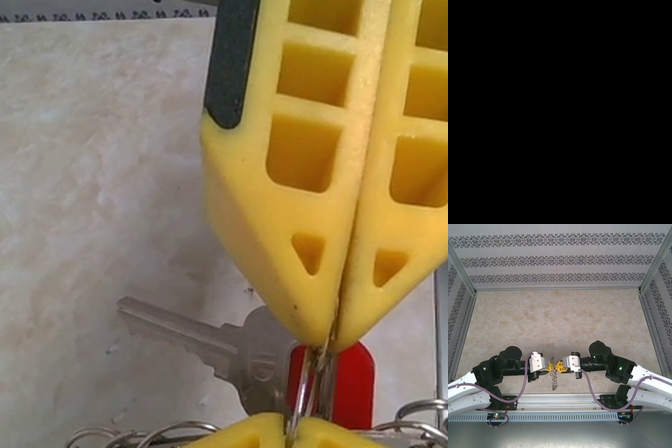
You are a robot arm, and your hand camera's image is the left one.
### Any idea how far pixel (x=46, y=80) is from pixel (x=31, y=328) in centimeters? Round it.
Approximately 33cm.

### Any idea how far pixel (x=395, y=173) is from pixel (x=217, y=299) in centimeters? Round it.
Approximately 32cm.

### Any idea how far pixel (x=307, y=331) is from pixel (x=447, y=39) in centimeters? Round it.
Approximately 5cm.

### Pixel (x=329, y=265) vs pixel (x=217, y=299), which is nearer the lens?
Pixel (x=329, y=265).

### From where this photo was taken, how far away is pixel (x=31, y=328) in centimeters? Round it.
Approximately 41cm.

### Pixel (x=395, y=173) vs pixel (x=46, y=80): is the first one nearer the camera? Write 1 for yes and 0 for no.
1

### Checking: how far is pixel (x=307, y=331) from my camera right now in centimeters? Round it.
Approximately 8cm.

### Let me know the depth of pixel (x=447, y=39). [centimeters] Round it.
Approximately 9cm.

